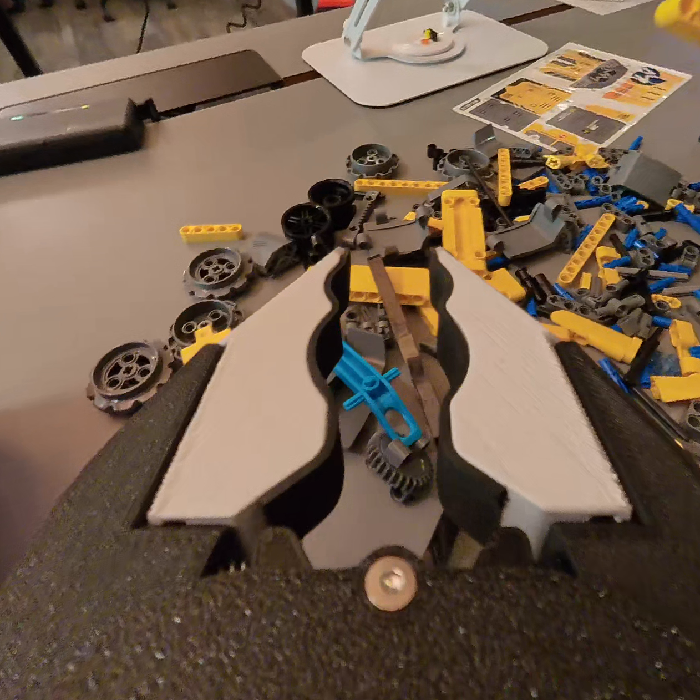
(1) Is the spot at pixel (112, 30) nearer the camera than the spot at pixel (596, 241), or is it the reverse?
Options: the spot at pixel (112, 30) | the spot at pixel (596, 241)
Solution: the spot at pixel (596, 241)
(2) Please tell me the depth of the spot at pixel (421, 39) as seen from the camera.
Options: 116.8 centimeters | 25.7 centimeters | 70.5 centimeters | 42.5 centimeters
Solution: 42.5 centimeters
(3) Guess how far the spot at pixel (206, 106) is from the lens.
Options: 80.1 centimeters | 41.6 centimeters
Solution: 41.6 centimeters
(4) What is the depth value of the spot at pixel (441, 566)?
Options: 8.6 centimeters | 17.1 centimeters
Solution: 17.1 centimeters
(5) How much distance separates the camera from the spot at pixel (224, 236)?
Options: 17.8 centimeters | 29.1 centimeters | 10.9 centimeters
Solution: 29.1 centimeters
(6) Give me the range from the camera to the spot at pixel (664, 102).
Options: 33.7 centimeters | 22.3 centimeters | 50.9 centimeters
Solution: 33.7 centimeters
